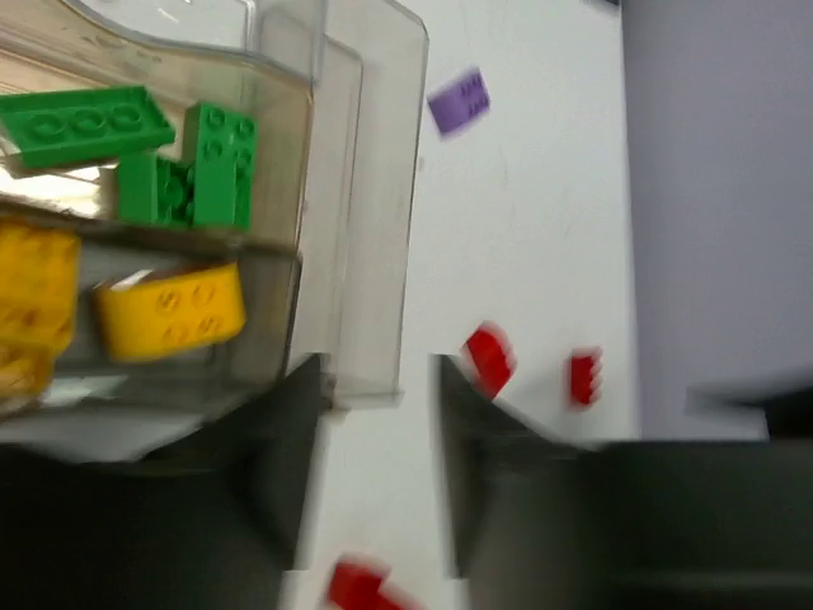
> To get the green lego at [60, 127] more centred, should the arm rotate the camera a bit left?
yes
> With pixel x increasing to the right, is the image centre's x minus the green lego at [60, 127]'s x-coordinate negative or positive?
positive
